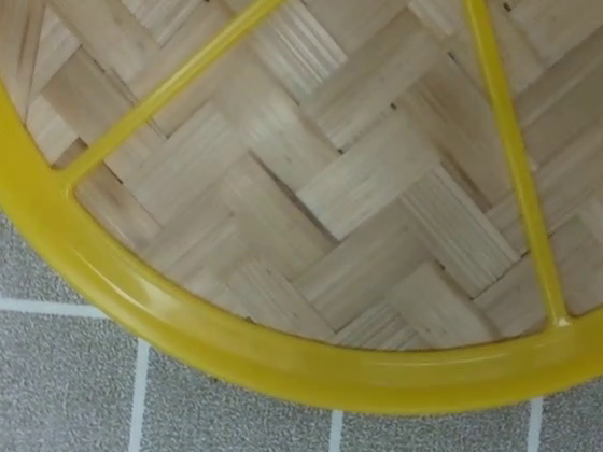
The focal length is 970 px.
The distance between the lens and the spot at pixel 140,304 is 0.203 metres.
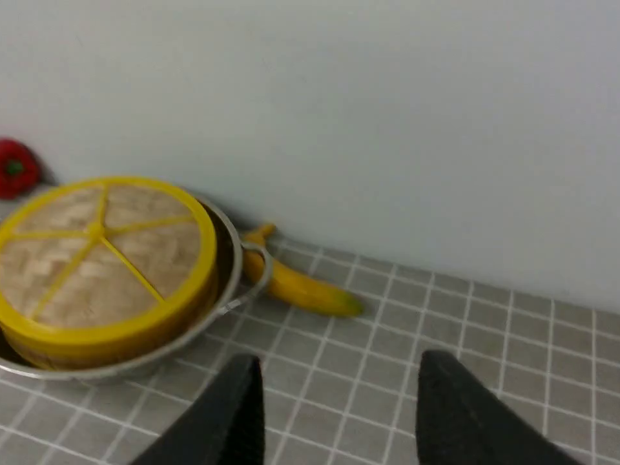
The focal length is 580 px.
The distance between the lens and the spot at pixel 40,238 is 0.592 metres.
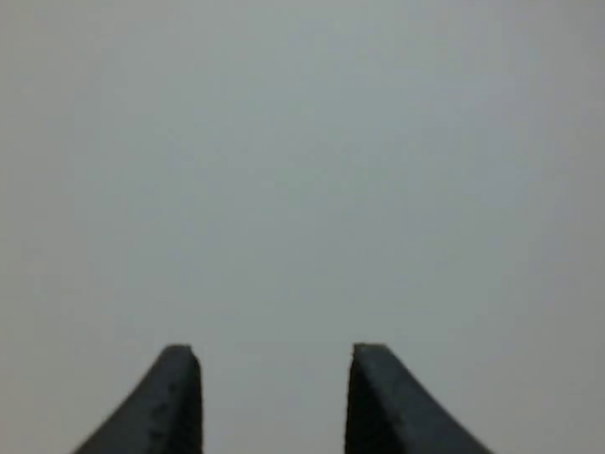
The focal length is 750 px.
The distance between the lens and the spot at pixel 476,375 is 0.436 metres.
